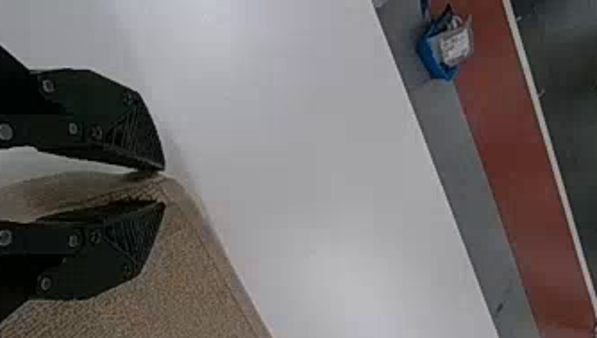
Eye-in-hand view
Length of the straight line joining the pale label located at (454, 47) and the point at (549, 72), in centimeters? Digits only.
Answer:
150.3
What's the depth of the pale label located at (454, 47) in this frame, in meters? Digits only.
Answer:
1.752
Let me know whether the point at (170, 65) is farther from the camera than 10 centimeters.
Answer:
yes
